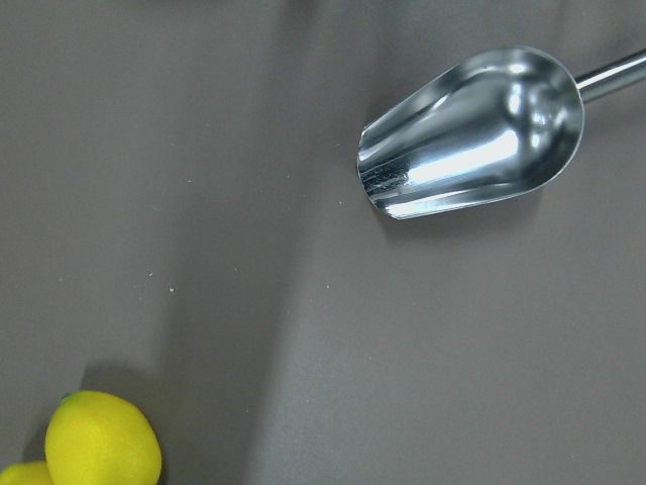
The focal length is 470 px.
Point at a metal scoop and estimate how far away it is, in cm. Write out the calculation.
Pixel: (492, 128)
Edge pixels: (489, 50), (519, 194)
Size in the image = √((519 - 489)² + (194 - 50)²) = 147 px
True size ≈ 9.7 cm
Depth = focal length · true size / size in the image = 470 · 9.7 / 147 = 31.0 cm
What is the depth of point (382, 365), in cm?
34.3
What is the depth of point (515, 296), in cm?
33.7
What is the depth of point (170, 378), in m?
0.351
